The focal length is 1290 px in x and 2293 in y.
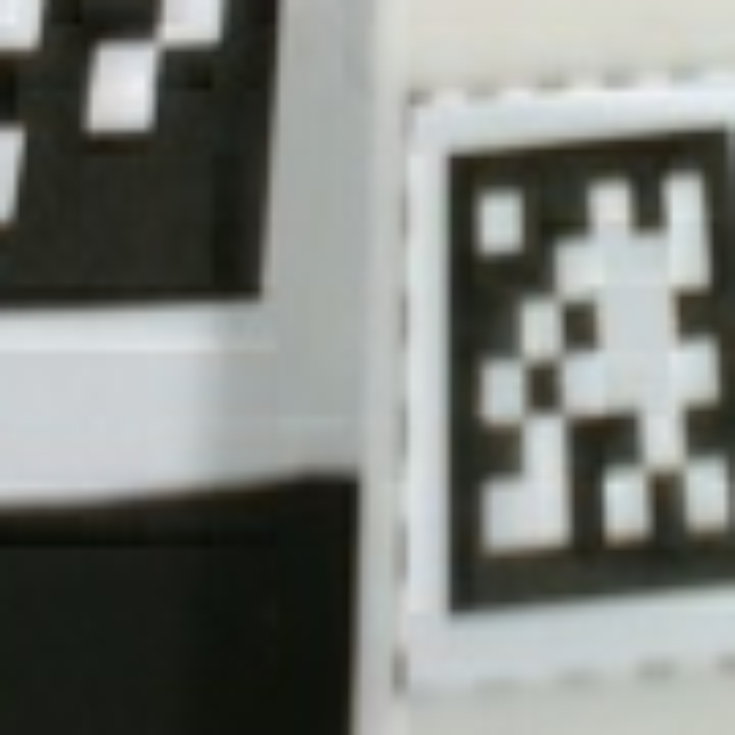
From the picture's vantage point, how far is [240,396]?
0.119 m

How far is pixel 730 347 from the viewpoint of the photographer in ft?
0.264

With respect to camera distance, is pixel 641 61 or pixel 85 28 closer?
pixel 641 61

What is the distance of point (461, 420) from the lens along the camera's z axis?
0.082 m

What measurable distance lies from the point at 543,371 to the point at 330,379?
3.9 centimetres

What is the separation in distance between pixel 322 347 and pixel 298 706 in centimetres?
2.0

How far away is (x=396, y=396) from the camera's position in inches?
3.27

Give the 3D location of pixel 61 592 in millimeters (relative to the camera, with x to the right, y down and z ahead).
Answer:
(-26, 11, 116)

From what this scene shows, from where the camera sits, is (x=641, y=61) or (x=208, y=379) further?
(x=208, y=379)

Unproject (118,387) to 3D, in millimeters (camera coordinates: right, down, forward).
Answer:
(-22, 1, 121)

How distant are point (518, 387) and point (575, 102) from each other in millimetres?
14

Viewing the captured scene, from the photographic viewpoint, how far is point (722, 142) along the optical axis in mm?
85

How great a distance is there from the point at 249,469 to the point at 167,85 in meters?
0.027

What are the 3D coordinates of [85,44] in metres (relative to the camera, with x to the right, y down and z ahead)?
(-0.028, -0.018, 0.134)

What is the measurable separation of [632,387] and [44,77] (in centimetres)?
7.4

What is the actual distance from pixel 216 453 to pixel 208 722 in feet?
0.047

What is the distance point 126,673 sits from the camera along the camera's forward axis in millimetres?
113

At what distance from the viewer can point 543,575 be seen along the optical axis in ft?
0.255

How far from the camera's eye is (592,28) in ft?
0.295

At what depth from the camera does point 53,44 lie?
13.5cm
